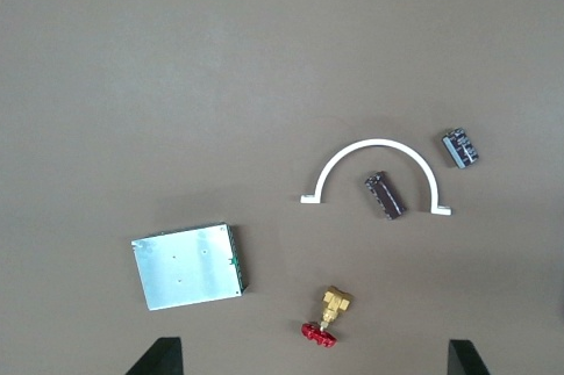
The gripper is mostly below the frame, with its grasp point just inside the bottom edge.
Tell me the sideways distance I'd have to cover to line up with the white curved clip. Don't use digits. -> thirteen centimetres right
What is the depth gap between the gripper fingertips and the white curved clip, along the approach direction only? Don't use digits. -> forty-three centimetres
